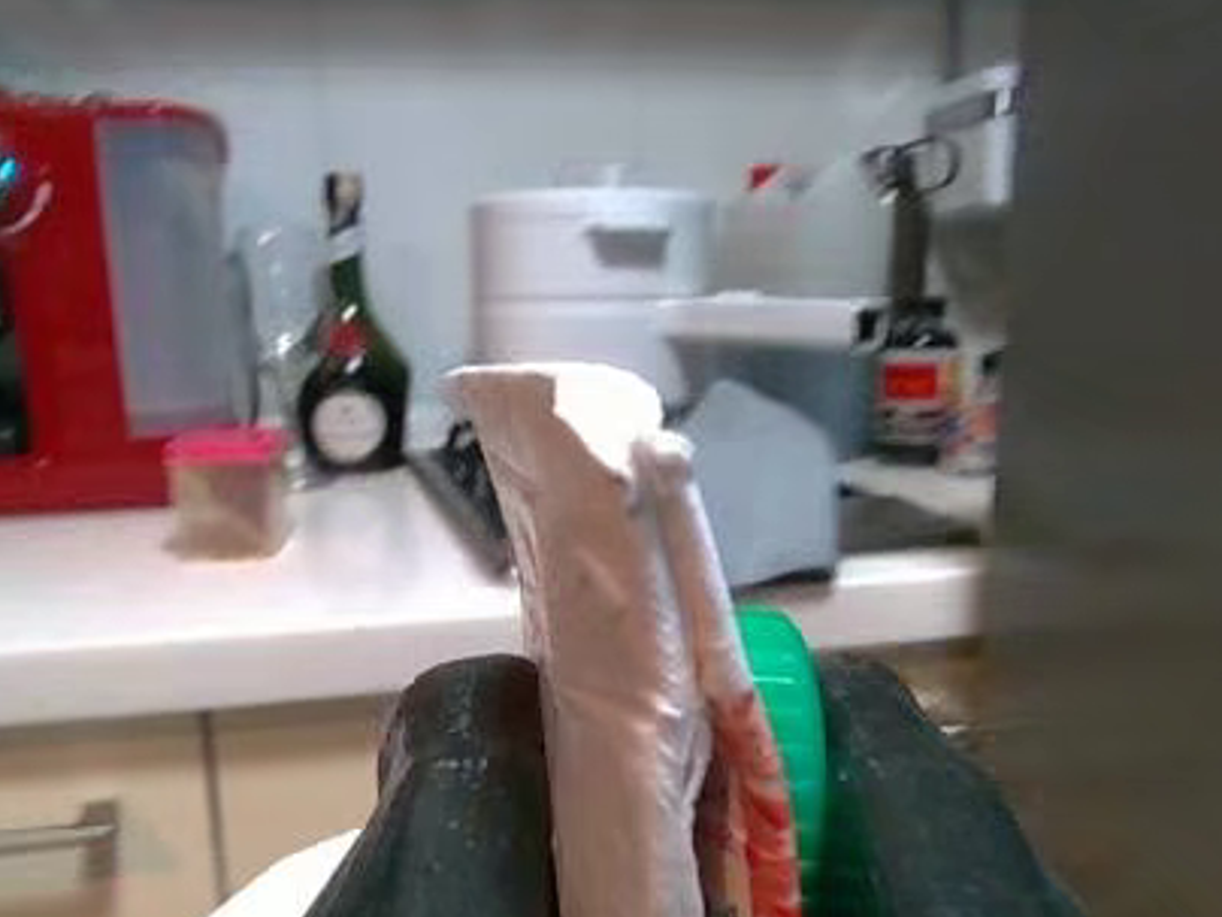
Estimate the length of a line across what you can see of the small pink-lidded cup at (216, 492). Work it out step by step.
Actual size ≈ 6.8 cm
Opposite edges: (169, 494), (289, 490)
Apparent size = √((289 − 169)² + (494 − 490)²) = 120 px
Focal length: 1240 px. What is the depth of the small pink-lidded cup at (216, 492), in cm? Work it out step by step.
Distance from the camera = focal length × actual size / apparent size = 1240 × 6.8 / 120 = 70.3 cm
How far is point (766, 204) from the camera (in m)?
0.999
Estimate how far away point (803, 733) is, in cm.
7.3
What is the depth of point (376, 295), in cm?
109.2
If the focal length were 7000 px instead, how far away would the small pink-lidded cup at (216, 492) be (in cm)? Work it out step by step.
Distance from the camera = focal length × actual size / apparent size = 7000 × 6.8 / 120 = 396.7 cm
